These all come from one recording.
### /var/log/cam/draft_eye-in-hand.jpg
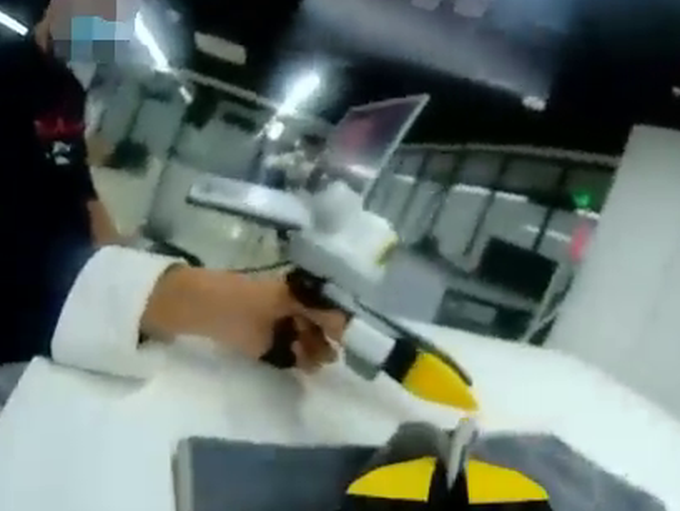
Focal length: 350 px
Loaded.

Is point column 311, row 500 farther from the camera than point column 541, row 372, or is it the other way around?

The farther one is point column 541, row 372.

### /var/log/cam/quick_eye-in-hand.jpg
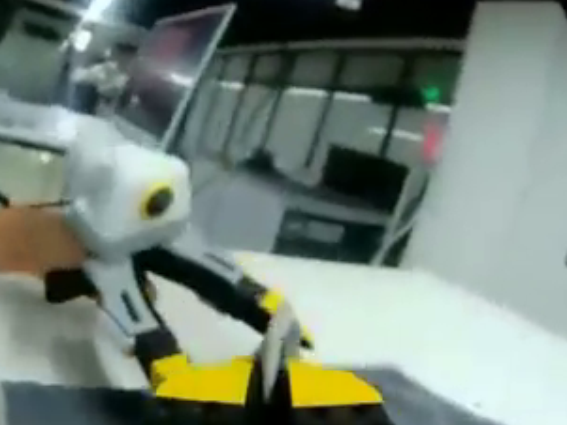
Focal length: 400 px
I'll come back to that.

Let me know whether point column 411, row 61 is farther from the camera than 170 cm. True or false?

True

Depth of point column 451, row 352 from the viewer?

Approximately 53.8 cm.

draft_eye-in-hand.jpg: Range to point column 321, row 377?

Approximately 35.1 cm.

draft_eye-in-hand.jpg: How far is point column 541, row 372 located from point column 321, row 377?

51.1 cm or so.

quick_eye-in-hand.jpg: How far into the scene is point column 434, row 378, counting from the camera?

Close to 43.4 cm.

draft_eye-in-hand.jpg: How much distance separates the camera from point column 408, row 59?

I'd estimate 55.7 cm.

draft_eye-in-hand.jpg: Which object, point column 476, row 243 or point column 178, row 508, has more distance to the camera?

The farther one is point column 476, row 243.

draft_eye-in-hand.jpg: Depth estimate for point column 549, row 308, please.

235.4 cm from the camera.

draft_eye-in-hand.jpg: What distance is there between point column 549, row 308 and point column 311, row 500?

About 273.6 cm.

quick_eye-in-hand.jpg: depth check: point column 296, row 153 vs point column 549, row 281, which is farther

Point column 296, row 153 is further away.

